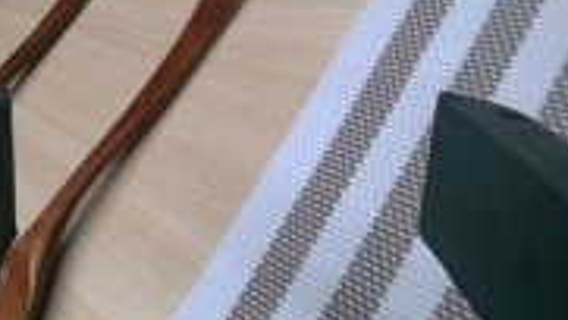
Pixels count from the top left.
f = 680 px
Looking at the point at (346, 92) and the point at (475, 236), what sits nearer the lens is the point at (475, 236).
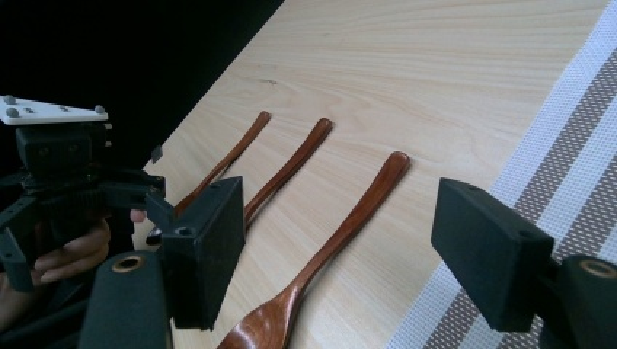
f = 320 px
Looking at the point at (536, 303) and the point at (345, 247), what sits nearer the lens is the point at (536, 303).
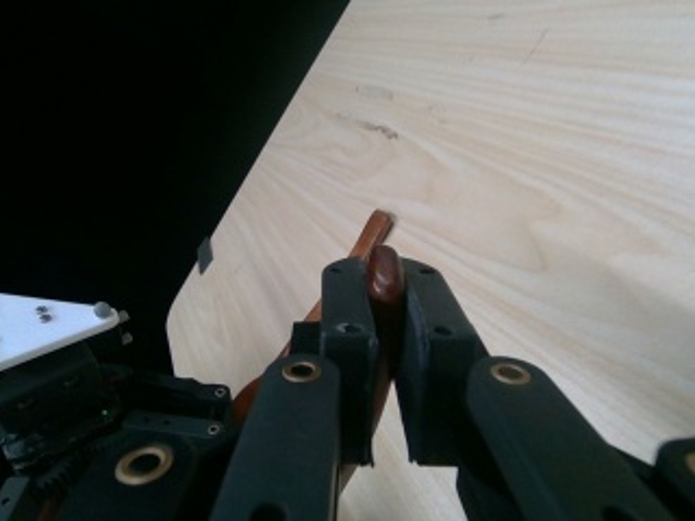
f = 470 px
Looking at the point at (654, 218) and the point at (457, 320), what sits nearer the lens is the point at (457, 320).
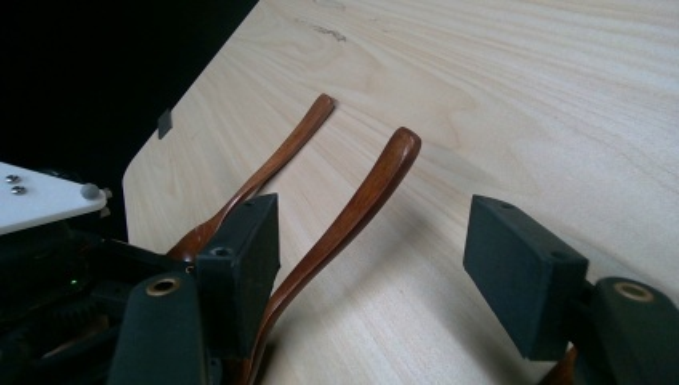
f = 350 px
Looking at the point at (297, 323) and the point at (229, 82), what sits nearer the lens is the point at (297, 323).
